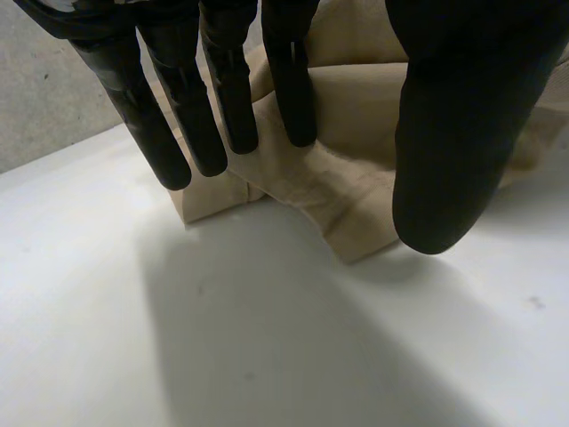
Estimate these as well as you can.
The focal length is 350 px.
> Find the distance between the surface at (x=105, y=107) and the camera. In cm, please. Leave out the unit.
54.9
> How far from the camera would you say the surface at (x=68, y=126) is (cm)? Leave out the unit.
53.6
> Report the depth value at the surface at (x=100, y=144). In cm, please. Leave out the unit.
50.4
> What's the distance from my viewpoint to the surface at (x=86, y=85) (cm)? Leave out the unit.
52.8
